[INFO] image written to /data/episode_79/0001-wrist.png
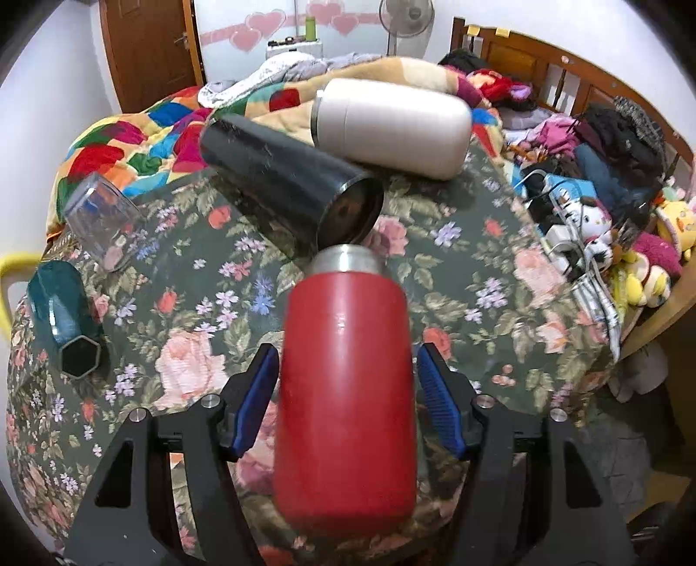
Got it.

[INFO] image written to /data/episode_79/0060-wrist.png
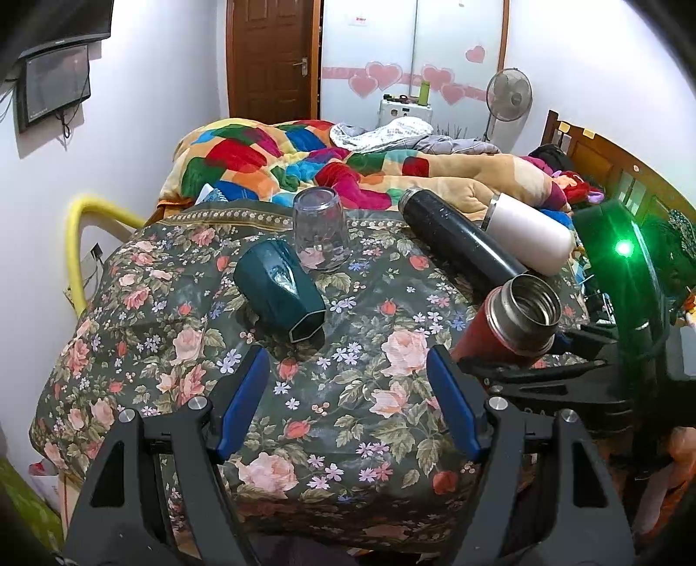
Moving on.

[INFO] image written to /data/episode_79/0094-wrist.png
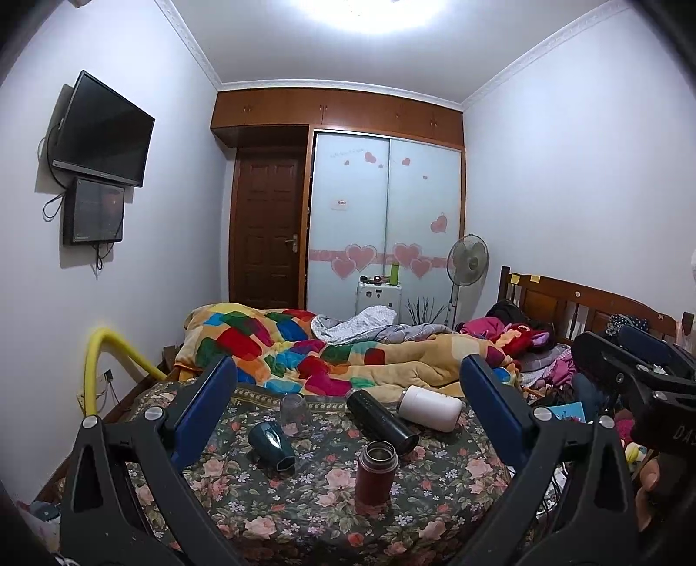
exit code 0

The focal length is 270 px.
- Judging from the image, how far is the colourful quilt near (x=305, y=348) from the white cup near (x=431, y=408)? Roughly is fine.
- Somewhere around 0.68 m.
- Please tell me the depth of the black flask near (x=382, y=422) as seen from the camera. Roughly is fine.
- Depth: 0.48 m.
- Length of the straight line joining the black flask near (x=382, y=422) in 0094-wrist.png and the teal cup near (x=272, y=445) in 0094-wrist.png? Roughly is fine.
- It comes to 0.22 m.
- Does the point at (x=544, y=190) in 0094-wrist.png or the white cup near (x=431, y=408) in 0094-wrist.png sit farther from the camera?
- Probably the point at (x=544, y=190) in 0094-wrist.png.
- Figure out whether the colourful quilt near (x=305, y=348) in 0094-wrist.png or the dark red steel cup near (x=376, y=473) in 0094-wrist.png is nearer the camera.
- The dark red steel cup is in front.
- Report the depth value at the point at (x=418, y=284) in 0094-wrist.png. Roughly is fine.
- The point at (x=418, y=284) in 0094-wrist.png sits about 2.49 m away.
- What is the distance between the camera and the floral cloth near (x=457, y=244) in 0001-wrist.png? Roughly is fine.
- I'd say 0.20 m.
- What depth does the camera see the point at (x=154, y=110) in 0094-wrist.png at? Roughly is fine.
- Roughly 1.10 m from the viewpoint.
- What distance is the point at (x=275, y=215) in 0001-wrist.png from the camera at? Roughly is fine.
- I'd estimate 0.17 m.
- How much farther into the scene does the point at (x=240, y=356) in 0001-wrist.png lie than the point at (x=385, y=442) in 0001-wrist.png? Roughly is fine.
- The point at (x=240, y=356) in 0001-wrist.png is 0.07 m farther back.
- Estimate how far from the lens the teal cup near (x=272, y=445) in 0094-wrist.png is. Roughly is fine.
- Around 0.40 m.
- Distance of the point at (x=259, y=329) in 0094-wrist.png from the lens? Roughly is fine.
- It's about 1.08 m away.
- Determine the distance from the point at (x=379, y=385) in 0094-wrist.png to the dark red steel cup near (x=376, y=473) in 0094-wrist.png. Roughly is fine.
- 0.59 m or so.
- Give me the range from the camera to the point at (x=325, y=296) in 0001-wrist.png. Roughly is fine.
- I'd say 0.11 m.
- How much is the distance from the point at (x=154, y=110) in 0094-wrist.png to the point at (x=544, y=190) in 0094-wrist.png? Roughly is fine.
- About 2.54 m apart.
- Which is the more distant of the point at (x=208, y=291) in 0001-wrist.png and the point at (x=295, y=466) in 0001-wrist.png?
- It's the point at (x=208, y=291) in 0001-wrist.png.
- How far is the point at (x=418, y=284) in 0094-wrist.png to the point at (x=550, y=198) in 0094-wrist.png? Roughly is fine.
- Straight line: 1.47 m.
